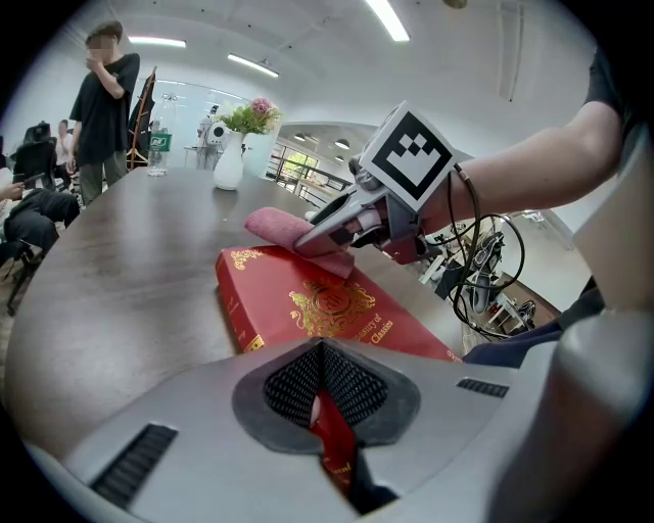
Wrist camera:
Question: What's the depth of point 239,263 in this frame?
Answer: 14.4 centimetres

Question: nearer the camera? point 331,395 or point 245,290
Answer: point 331,395

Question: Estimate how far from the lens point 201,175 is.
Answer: 54.7 centimetres

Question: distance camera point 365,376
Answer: 6.8 centimetres

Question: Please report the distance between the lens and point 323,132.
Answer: 402.1 centimetres

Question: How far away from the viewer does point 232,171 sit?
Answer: 44.1 centimetres

